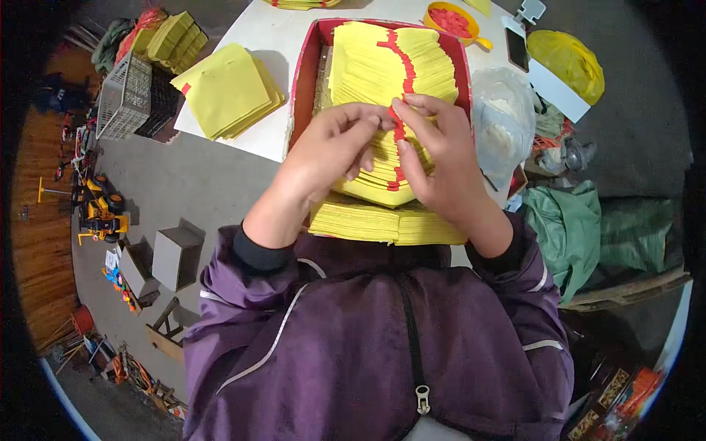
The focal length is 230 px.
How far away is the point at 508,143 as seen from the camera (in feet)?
1.249

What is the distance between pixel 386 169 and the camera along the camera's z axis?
285 mm

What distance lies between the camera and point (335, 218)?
0.924 feet

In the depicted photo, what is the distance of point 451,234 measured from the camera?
11.11 inches

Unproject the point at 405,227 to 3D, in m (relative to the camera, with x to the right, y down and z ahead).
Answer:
(0.062, 0.011, 0.286)

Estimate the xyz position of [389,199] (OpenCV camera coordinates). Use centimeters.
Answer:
(4.4, -2.6, 29.7)

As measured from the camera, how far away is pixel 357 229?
0.934 ft

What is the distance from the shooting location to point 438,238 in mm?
286

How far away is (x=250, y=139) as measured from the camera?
394mm

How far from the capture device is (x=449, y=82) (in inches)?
10.81

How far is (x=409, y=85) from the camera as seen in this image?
0.273 meters

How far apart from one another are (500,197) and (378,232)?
0.332 metres

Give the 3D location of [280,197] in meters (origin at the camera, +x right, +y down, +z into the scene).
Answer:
(-0.069, -0.020, 0.197)

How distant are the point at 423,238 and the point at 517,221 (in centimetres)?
14.9

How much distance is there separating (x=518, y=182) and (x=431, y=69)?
0.613 meters

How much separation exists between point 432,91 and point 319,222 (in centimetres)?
24.2
